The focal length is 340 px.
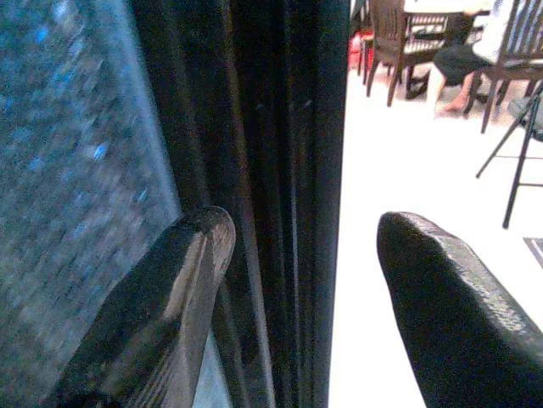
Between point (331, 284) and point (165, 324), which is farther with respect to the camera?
point (331, 284)

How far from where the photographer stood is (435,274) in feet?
0.221

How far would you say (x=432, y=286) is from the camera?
0.224ft

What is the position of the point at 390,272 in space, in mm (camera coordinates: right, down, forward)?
(32, 19, 92)

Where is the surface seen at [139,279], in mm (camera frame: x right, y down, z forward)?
(-24, 14, 64)

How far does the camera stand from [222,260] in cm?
8.7

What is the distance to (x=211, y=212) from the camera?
0.085m

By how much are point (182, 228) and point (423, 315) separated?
0.055 metres

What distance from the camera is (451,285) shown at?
63 millimetres

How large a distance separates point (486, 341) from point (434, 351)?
1.4cm

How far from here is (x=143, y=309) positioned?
5.7cm

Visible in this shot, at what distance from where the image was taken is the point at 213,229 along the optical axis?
7.8 cm

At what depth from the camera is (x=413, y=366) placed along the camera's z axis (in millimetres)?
80

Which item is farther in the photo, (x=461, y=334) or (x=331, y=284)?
(x=331, y=284)

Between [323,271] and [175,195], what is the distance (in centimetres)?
8.6

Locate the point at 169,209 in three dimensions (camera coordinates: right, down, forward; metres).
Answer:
(-0.045, 0.004, 0.152)

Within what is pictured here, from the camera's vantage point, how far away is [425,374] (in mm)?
73

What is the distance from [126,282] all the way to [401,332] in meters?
0.065
